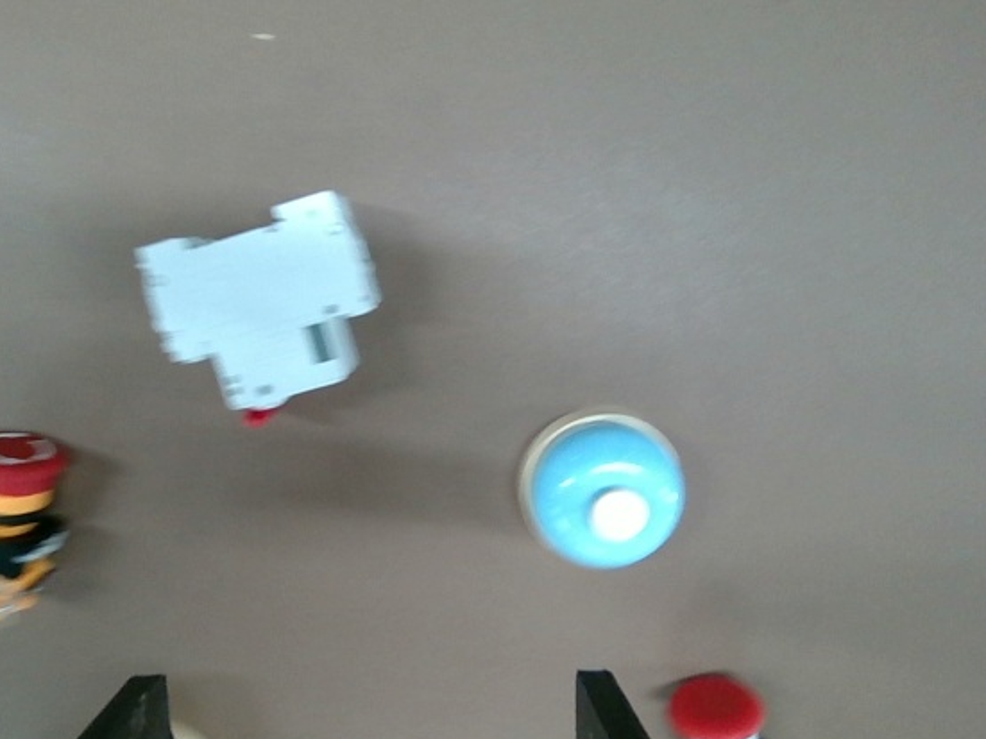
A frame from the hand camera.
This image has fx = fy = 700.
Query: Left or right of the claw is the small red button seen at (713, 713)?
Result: right
